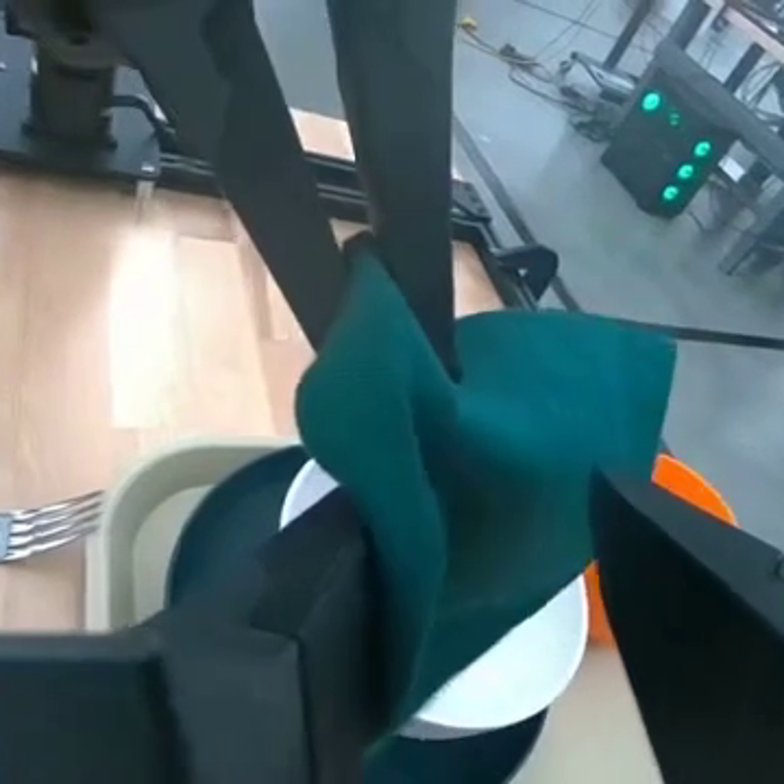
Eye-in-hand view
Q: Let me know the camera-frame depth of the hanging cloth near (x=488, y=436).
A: 101mm
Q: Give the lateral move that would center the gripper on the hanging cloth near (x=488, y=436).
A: left: 1mm
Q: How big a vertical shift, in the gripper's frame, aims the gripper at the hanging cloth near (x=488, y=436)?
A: up: 14mm
